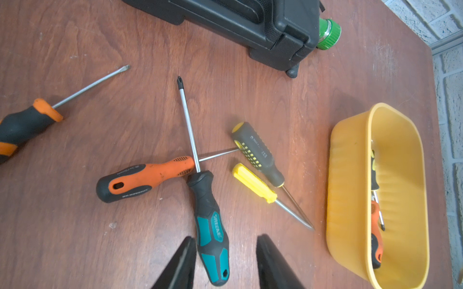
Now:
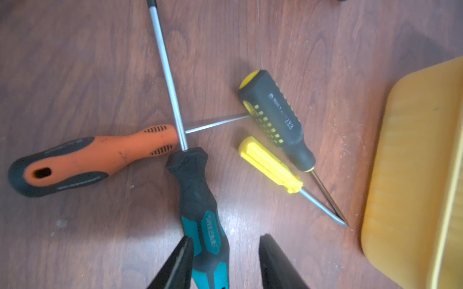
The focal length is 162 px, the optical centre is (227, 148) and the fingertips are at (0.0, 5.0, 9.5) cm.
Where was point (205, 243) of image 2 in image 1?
[213, 234]
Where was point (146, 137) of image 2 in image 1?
[175, 164]
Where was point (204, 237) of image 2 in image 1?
[213, 229]
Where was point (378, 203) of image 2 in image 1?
[334, 210]
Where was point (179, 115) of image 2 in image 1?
[195, 149]
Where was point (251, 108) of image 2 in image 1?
[239, 144]
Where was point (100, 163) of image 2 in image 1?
[149, 180]
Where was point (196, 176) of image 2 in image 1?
[207, 188]
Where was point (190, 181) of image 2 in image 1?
[203, 192]
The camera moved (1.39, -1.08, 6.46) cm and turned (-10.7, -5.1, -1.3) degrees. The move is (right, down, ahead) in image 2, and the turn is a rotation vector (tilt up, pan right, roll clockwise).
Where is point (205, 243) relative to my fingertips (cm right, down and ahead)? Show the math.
Match in image 1: (213, 234)
Lens distortion: small
Corrected for the turn = (213, 234) rotated by (10.7, 5.1, 1.3) degrees = (227, 198)
Parallax in y = 198 - 243 = -45 px
Pixels from centre = 198 - 148 = 50 px
Depth = (focal length * move down - pixels from centre * move ahead) / parallax = (162 * (-1.08) - 50 * 6.46) / (-45) = (-174.96 - 323) / (-45) = -497.96 / (-45) = 11.1 cm
Right of the camera ~ -1.5 cm
Down from the camera ~ 6.0 cm
Offset = (right, down, depth) - fingertips = (-1.5, 6.0, 11.1) - (0.0, 5.0, 9.5) = (-1.5, 1.0, 1.6) cm
Between the fingers? maybe
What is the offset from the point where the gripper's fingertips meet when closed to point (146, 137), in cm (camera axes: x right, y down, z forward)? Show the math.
Match in image 1: (175, 164)
Lens distortion: small
Corrected for the turn = (175, 164) rotated by (10.7, 5.1, 1.3) degrees = (191, 133)
Parallax in x = 191 - 146 = 45 px
Pixels from centre = 191 - 227 = -36 px
Depth = (focal length * move right - pixels from centre * move ahead) / parallax = (162 * 1.39 - (-36) * 6.46) / 45 = (225.18 - (-232.56)) / 45 = 457.74 / 45 = 10.2 cm
Right of the camera = (x - centre x) * depth / focal length = (146 - 227) * 10.2 / 162 = -5.1 cm
Down from the camera = (y - centre y) * depth / focal length = (137 - 148) * 10.2 / 162 = -0.7 cm
Offset = (right, down, depth) - fingertips = (-5.1, -0.7, 10.2) - (0.0, 5.0, 9.5) = (-5.1, -5.7, 0.7) cm
Between the fingers? no
